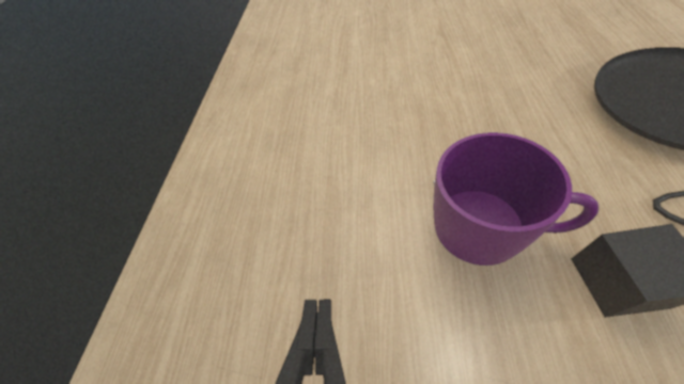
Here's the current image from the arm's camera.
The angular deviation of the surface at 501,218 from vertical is 90°.
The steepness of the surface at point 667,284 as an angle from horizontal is 0°.
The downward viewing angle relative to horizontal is 54°.
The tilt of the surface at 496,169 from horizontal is 86°.
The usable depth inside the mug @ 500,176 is 0.081 m.
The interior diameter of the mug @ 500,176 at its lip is 0.092 m.
